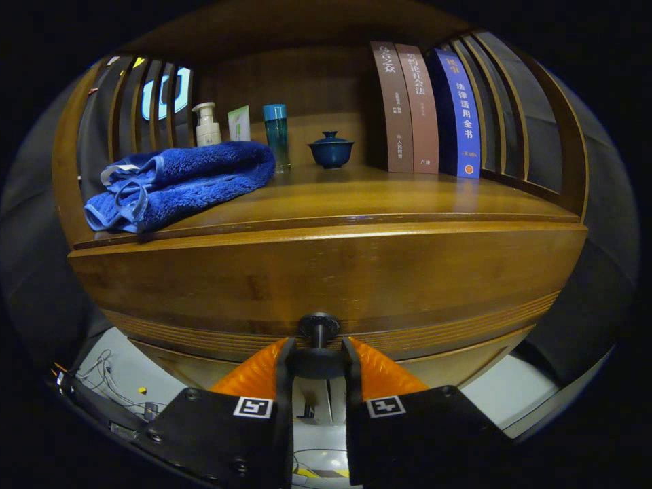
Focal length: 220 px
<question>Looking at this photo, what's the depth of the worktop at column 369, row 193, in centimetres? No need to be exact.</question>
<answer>about 16 cm</answer>
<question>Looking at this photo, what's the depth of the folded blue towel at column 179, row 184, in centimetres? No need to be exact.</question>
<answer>about 14 cm</answer>
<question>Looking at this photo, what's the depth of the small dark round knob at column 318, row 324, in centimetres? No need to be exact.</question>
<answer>about 12 cm</answer>
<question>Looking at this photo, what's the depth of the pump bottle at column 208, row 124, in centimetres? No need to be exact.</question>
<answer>about 29 cm</answer>
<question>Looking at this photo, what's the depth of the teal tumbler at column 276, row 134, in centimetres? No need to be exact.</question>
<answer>about 31 cm</answer>
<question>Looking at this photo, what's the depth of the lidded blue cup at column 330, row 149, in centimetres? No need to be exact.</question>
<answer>about 30 cm</answer>
